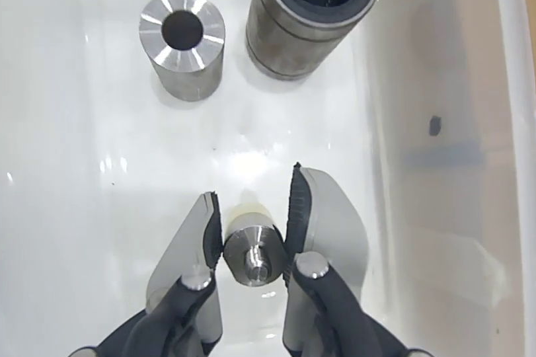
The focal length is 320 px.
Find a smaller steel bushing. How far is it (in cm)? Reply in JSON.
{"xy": [185, 39], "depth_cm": 14.5}
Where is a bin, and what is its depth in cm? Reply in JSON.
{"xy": [515, 121], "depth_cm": 11.1}
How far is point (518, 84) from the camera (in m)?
0.110
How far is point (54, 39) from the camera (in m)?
0.168
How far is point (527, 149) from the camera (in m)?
0.111
